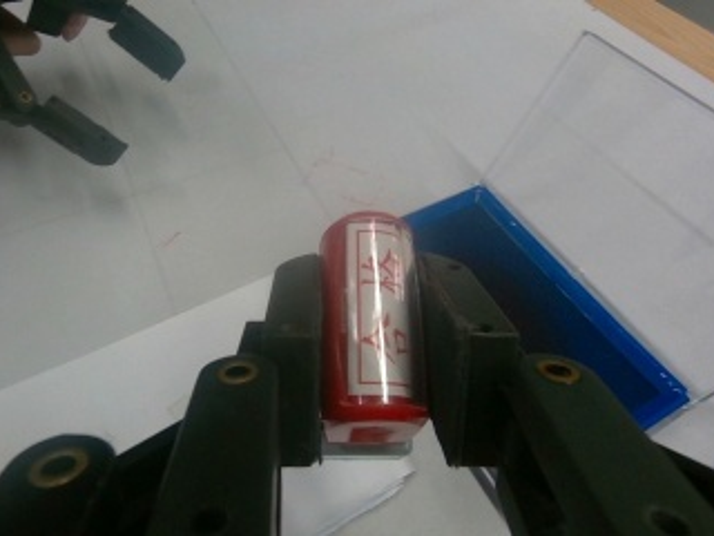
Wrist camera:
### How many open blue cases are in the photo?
Just one

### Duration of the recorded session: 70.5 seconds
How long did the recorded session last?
The recorded session lasted 70.5 seconds.

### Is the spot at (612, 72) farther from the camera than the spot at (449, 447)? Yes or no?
Yes.

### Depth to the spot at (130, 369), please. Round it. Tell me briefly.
The spot at (130, 369) sits about 20 cm away.

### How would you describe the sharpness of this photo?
The image is somewhat soft and grainy rather than crisp.

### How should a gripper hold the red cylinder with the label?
Firmly by its opposite sides

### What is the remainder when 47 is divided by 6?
The remainder is 5.

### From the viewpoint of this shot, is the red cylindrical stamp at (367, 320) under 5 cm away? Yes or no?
No.

